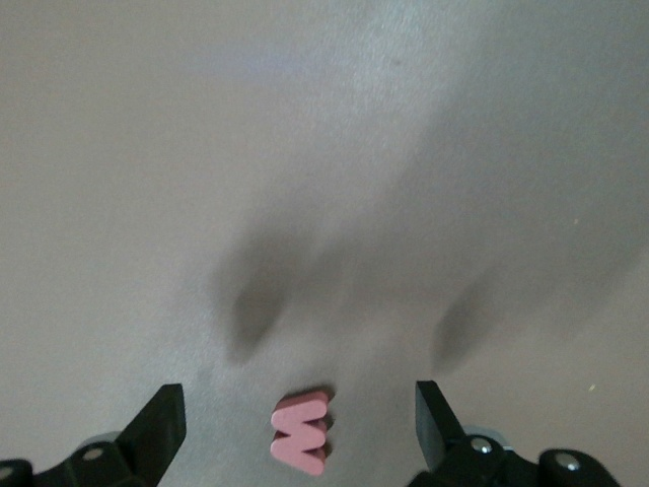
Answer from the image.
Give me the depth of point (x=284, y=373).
Point (x=284, y=373) lies at roughly 0.175 m from the camera.
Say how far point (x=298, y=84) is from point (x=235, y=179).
The segment joining point (x=298, y=84) and point (x=235, y=179) has a length of 0.046 m.
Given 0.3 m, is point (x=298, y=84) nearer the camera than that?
yes
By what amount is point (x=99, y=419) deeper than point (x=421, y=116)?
Subtracting the depth of point (x=421, y=116) from that of point (x=99, y=419) gives 0.030 m.
